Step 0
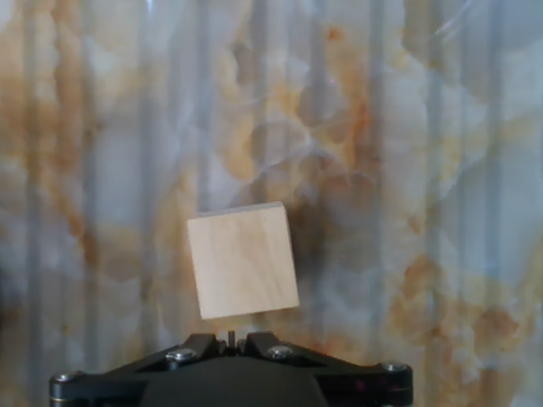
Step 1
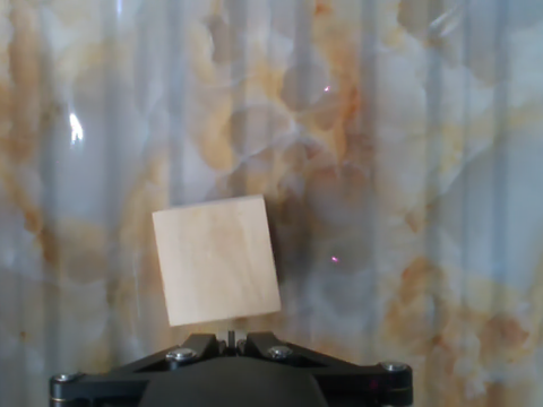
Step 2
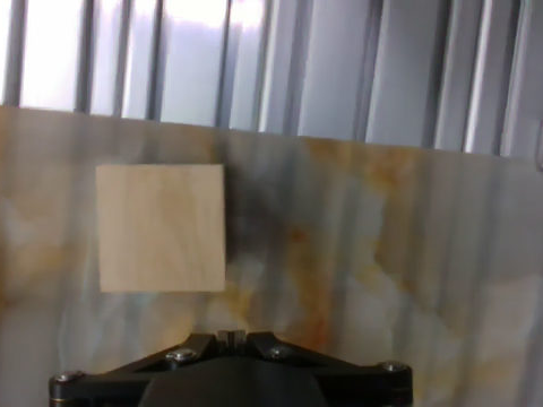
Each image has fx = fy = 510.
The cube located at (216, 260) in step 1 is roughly six centimetres across.
